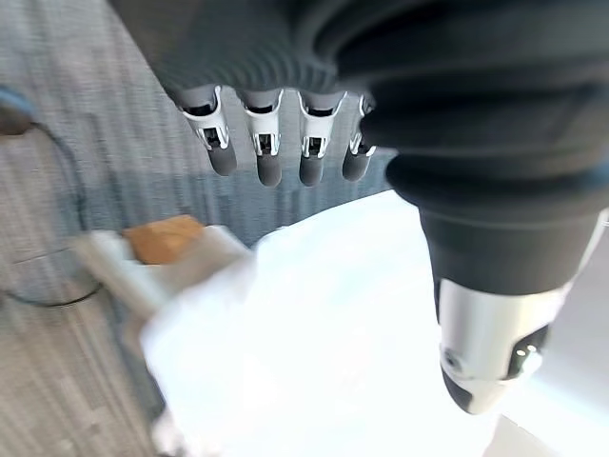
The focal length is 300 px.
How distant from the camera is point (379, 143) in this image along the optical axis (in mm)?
75

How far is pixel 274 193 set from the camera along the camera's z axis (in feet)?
2.538

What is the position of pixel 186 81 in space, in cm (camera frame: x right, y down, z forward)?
(-3.4, -4.5, 8.2)

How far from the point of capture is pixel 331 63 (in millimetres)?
67

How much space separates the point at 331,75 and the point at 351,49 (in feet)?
0.034

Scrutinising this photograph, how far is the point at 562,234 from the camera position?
61mm

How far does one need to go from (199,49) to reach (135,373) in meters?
0.818

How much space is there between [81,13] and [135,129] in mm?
164

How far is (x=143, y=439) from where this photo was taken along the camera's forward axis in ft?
2.599

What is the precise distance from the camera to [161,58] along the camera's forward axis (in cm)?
7.3

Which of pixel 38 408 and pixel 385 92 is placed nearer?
pixel 385 92

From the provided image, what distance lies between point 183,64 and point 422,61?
0.057 metres

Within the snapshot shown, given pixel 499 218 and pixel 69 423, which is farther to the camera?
pixel 69 423

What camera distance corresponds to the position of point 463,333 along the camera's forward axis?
0.084 m

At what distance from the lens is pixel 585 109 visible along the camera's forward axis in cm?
5.1

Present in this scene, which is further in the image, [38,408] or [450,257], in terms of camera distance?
[38,408]

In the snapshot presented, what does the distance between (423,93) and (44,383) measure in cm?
81.7

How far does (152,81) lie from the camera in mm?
506

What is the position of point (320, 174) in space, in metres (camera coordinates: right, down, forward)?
(0.005, -0.039, 0.161)

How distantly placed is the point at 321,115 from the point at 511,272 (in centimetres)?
9.5

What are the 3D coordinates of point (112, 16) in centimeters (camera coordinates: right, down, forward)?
(-29.5, -34.2, 43.9)
